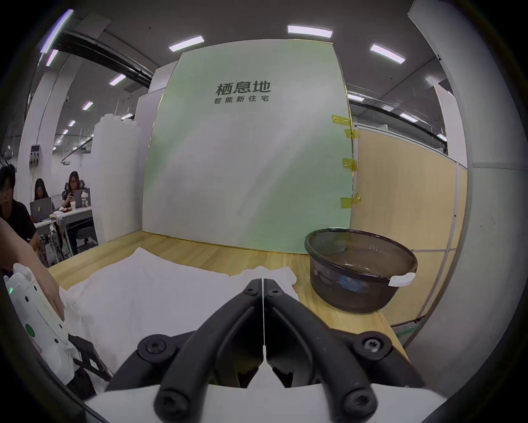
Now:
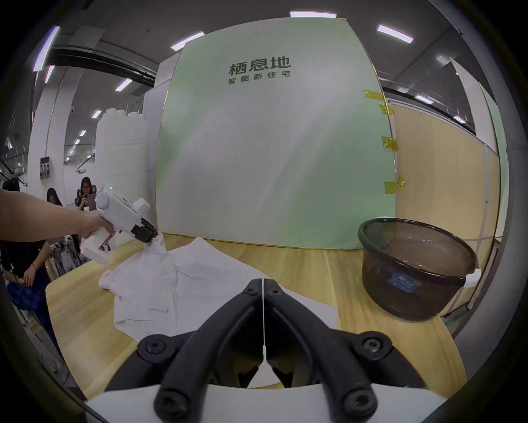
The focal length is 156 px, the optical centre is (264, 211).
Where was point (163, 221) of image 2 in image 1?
[147, 221]
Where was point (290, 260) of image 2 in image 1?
[253, 260]
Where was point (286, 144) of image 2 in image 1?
[256, 163]
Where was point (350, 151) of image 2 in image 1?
[312, 170]
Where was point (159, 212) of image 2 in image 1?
[145, 213]
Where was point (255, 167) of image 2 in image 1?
[229, 181]
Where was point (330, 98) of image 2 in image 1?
[301, 122]
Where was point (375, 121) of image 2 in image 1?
[340, 144]
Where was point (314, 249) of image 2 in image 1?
[276, 253]
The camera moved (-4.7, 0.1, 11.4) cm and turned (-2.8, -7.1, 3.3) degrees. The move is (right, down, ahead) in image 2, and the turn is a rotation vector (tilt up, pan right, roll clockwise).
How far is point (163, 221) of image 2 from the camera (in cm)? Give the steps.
Same point in image 1: (147, 221)
Lens distortion: too large to triangulate
Depth ≈ 64.7 cm
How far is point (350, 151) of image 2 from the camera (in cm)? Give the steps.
Same point in image 1: (312, 170)
Lens distortion: too large to triangulate
Depth ≈ 54.1 cm
